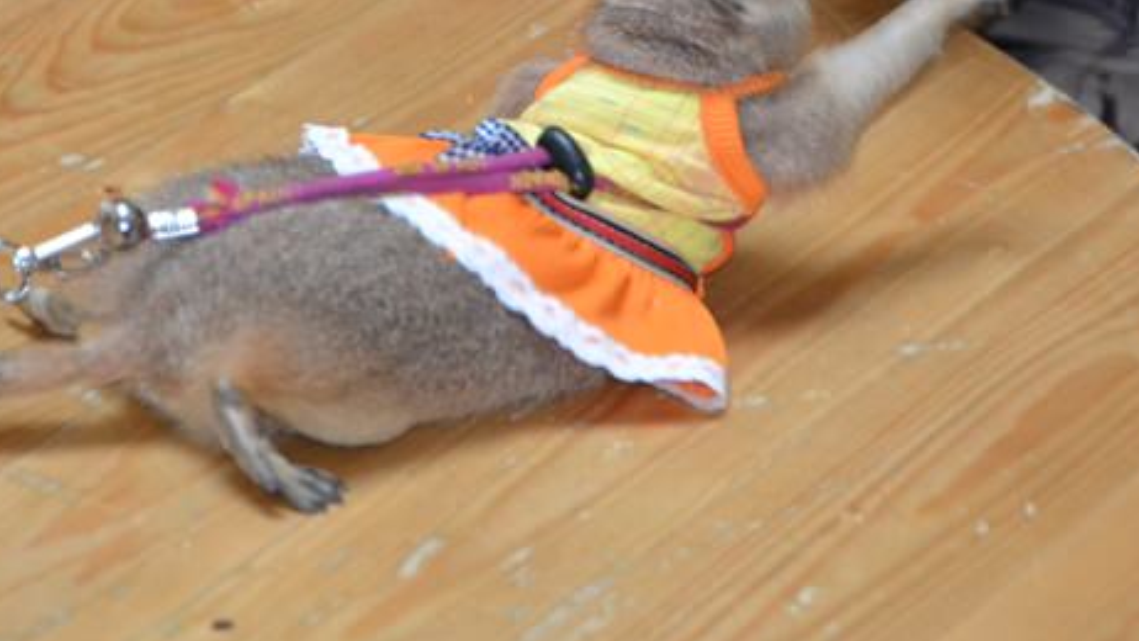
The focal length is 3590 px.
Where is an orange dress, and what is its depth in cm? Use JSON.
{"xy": [637, 195], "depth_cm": 95.2}
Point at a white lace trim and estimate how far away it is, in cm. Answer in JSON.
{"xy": [526, 292], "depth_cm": 92.7}
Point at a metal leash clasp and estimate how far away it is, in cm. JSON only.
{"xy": [48, 255], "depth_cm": 92.9}
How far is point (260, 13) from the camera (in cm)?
110.5
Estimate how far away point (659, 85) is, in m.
0.971
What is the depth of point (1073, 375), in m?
0.948
